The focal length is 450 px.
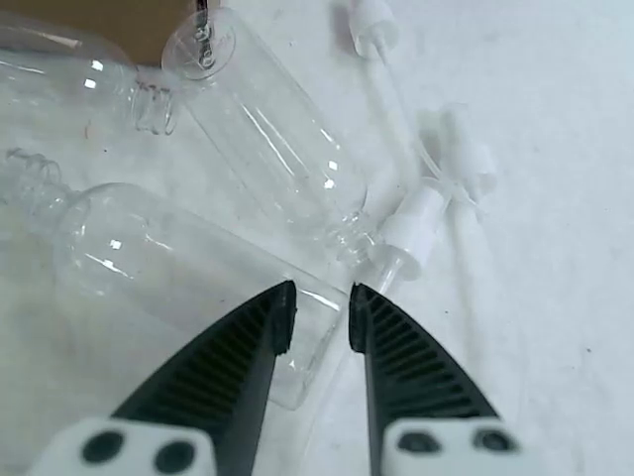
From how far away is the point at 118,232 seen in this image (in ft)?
0.583

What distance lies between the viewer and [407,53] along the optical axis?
24.7 centimetres

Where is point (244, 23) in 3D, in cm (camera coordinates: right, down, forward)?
(-4.3, -11.3, 23.6)

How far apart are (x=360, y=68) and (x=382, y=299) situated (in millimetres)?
149

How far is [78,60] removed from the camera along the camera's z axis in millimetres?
203

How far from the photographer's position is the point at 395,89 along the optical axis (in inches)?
9.20

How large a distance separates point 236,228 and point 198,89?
2.93 inches

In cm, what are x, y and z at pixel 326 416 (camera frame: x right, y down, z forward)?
(0.0, 6.4, 16.2)

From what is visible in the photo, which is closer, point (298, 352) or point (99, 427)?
point (99, 427)

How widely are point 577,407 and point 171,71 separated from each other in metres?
0.230

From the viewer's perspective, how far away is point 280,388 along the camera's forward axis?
0.544ft

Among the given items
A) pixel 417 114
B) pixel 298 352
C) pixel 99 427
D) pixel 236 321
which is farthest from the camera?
pixel 417 114

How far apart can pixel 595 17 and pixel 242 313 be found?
1.021ft

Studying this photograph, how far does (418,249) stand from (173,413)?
12.6 cm

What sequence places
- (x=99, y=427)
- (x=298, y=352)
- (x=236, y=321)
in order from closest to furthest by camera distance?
(x=99, y=427)
(x=236, y=321)
(x=298, y=352)

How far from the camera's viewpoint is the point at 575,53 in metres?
0.273

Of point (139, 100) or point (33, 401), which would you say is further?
point (139, 100)

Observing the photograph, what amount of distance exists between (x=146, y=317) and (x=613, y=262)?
0.687 ft

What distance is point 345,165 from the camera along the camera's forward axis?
0.683 ft

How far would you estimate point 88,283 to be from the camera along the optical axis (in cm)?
16.9

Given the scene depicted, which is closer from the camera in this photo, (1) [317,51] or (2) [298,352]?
(2) [298,352]

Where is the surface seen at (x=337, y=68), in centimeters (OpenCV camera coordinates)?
(0.6, -8.8, 23.3)

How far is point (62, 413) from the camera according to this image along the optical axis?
149mm
